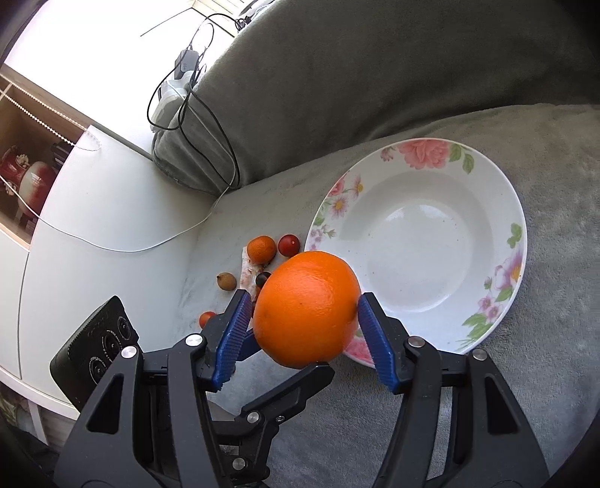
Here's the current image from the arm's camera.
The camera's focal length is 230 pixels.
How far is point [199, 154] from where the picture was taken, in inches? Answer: 15.3 in
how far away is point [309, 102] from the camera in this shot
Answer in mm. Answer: 249 mm
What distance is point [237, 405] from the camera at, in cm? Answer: 21.7 cm
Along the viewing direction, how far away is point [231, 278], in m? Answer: 0.324 m
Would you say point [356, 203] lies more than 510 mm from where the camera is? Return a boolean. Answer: false
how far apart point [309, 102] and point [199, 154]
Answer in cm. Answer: 24.6 cm
